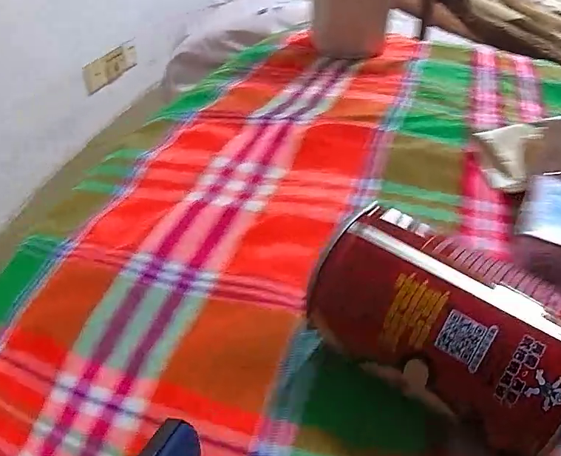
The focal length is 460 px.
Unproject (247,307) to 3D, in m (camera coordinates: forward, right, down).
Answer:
(0.169, -0.013, 0.029)

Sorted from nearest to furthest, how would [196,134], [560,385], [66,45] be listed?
[560,385], [196,134], [66,45]

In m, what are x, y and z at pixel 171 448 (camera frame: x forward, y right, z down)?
(0.095, -0.027, 0.049)

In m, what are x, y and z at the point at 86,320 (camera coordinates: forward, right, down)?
(0.171, -0.080, 0.034)

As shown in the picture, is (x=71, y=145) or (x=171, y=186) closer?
(x=171, y=186)

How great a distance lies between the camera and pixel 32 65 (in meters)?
0.996

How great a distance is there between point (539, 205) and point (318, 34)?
1.037 feet

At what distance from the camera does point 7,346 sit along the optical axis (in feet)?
0.536

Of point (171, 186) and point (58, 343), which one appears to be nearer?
point (58, 343)

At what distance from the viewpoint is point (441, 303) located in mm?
111

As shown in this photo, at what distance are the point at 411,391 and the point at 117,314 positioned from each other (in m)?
0.116

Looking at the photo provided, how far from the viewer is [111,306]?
0.175 m

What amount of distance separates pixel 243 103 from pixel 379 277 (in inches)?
8.72

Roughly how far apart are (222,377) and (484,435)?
0.086 metres

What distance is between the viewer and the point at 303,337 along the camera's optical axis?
15.7 centimetres

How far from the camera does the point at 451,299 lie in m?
0.110

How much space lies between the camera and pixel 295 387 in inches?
5.56

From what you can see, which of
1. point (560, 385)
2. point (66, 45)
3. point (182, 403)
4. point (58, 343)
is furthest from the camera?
point (66, 45)

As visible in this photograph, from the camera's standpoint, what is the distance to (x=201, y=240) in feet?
0.663

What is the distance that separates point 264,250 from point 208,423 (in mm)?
80

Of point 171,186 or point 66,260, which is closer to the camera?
point 66,260

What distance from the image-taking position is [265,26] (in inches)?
22.94
